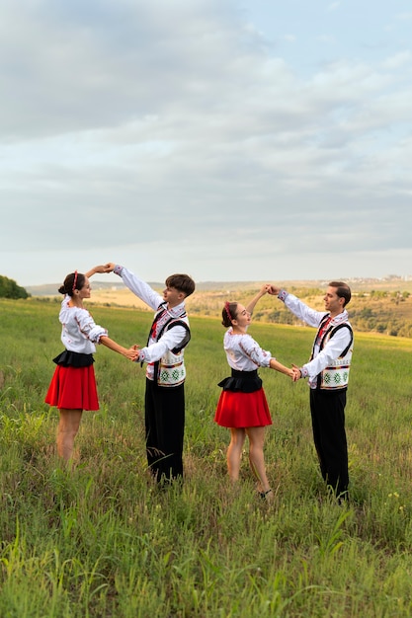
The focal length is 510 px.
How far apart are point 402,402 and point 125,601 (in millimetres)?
10506

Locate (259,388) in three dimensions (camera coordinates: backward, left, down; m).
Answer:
(-5.66, -0.59, 0.88)

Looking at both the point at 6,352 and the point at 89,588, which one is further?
the point at 6,352

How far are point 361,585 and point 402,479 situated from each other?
113 inches

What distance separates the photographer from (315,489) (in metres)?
5.92

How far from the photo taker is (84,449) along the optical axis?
6.59 meters

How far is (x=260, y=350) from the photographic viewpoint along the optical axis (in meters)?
5.41

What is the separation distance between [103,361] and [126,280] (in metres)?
8.43

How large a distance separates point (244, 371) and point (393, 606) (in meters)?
2.65

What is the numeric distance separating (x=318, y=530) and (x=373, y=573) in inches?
33.3

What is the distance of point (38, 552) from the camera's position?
3.98 meters

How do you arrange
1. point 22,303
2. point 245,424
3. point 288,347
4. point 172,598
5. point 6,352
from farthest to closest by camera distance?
1. point 22,303
2. point 288,347
3. point 6,352
4. point 245,424
5. point 172,598

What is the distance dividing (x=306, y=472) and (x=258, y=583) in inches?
102

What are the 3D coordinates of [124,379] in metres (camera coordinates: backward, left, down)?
(-12.05, 1.92, 1.67)

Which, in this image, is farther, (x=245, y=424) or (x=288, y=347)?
(x=288, y=347)

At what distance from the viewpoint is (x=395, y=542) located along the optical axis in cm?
481

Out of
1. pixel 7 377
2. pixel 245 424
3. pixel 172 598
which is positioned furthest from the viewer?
pixel 7 377

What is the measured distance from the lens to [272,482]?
238 inches

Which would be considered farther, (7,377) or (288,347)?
(288,347)

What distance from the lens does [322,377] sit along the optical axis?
5652mm

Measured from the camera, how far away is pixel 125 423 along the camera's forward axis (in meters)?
8.20

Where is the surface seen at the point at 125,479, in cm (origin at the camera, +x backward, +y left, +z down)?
(-550, 86, 184)

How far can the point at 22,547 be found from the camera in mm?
4039
